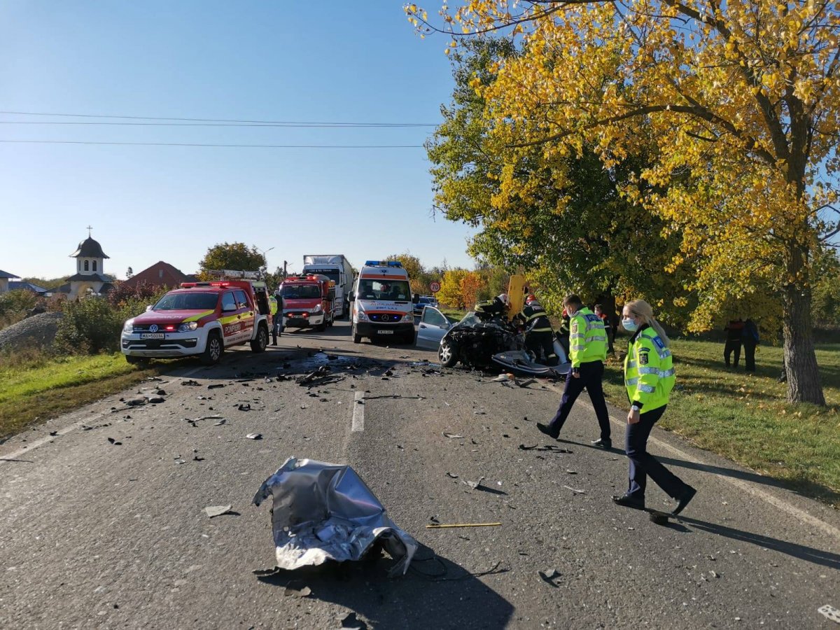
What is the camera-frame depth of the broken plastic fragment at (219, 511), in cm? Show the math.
Opposite edges: (202, 510), (232, 508)
Real size parallel to the image plane ≈ 23.2 cm
Apparent size = √((232 - 202)² + (510 - 508)²) = 30 px
Focal length ≈ 610 px
Distance from the camera = focal length × real size / apparent size = 610 × 23.2 / 30 = 471.7 cm
